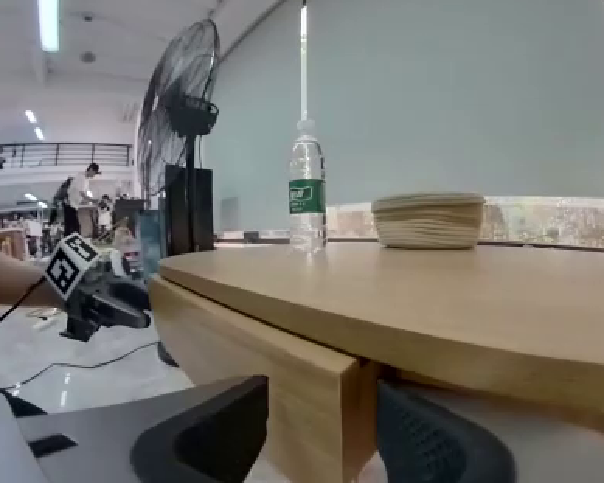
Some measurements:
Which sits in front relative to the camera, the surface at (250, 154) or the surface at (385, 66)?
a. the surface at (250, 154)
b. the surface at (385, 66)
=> b
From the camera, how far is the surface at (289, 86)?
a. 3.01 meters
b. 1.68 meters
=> b
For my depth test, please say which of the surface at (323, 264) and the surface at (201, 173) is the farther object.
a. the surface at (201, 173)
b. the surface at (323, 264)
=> a
